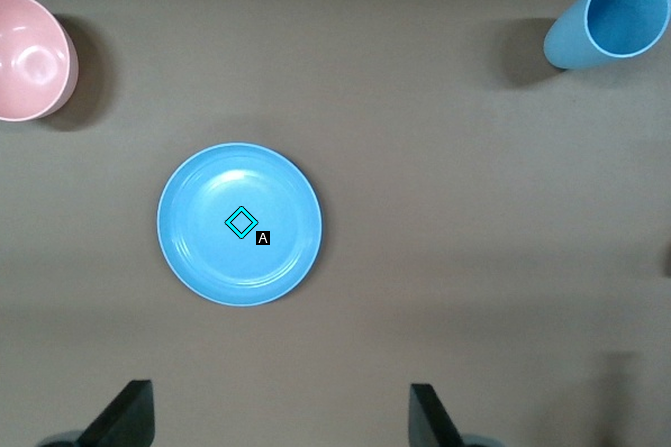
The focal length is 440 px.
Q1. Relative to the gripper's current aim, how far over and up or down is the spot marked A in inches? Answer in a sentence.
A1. Translate 3.0 inches to the left and 1.2 inches up.

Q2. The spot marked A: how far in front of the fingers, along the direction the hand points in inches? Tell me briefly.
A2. 14.9 inches.

